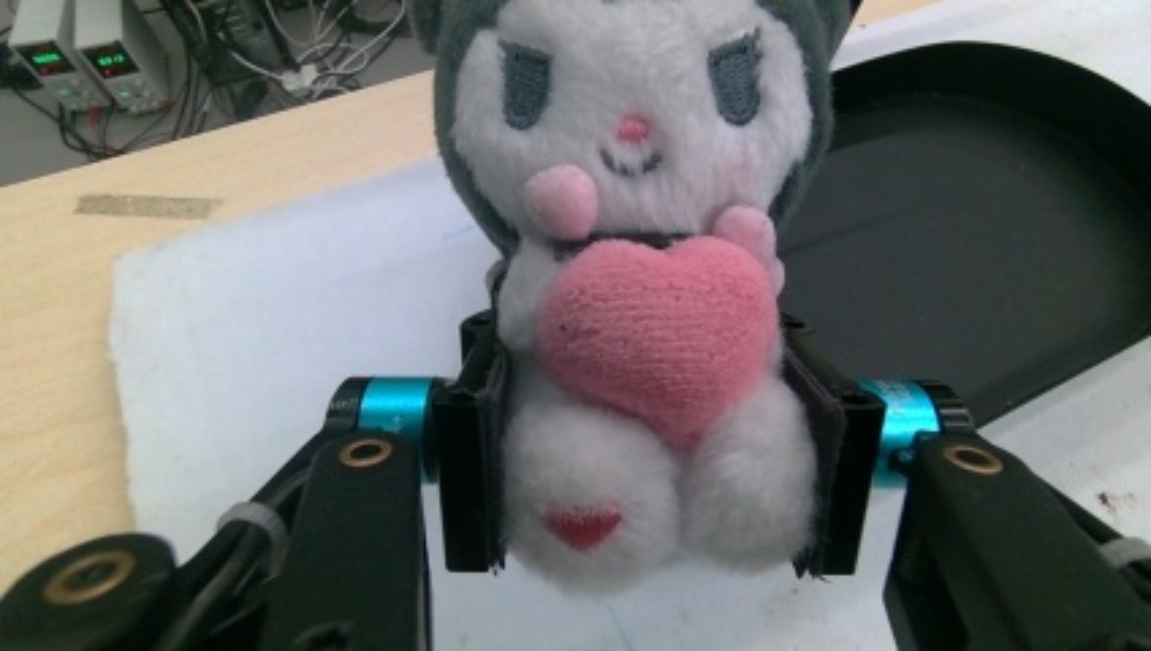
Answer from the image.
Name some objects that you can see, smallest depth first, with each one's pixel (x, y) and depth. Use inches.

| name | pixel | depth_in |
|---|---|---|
| white paper sheet | [232, 343] | 8.9 |
| black tray | [975, 218] | 10.2 |
| power supply | [42, 36] | 42.6 |
| power supply | [112, 36] | 42.9 |

